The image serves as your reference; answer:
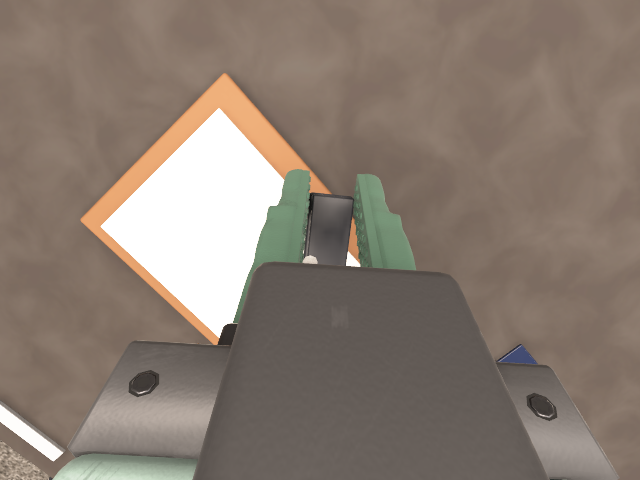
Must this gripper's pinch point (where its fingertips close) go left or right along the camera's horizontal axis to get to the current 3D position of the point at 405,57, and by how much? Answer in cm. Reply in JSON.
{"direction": "right", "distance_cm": 5.5}

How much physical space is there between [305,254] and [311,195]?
31 millimetres

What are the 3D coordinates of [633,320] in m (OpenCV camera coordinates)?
(0.270, 0.069, 0.292)

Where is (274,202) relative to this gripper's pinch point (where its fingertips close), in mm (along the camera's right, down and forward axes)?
(-41, -3, 91)

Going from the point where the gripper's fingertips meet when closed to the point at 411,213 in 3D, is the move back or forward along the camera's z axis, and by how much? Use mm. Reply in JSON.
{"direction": "forward", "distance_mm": 102}

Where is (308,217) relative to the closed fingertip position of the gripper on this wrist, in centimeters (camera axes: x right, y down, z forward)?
(-1.2, 1.4, 0.4)

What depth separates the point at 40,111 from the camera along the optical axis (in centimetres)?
24.7

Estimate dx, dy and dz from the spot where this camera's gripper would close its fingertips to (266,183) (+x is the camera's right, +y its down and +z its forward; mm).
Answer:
(-46, -17, 88)

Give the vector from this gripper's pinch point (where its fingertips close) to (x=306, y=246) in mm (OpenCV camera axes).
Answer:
(-13, 29, 8)

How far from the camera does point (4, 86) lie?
0.243 m

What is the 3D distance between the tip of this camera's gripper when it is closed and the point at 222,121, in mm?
124

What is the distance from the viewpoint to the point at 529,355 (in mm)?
296

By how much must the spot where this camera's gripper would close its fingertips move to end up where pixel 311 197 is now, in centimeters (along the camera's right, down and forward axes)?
(-1.0, 0.5, 0.2)

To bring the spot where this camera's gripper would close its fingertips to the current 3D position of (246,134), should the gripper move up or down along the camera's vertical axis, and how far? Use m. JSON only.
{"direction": "up", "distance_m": 0.051}

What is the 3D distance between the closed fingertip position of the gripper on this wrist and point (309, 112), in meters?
0.108

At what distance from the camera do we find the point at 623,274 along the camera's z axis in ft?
0.926

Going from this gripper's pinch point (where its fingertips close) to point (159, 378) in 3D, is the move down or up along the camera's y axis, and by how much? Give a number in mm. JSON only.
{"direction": "down", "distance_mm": 49}

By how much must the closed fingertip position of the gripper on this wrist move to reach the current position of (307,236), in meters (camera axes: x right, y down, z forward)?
(-0.012, 0.024, 0.007)
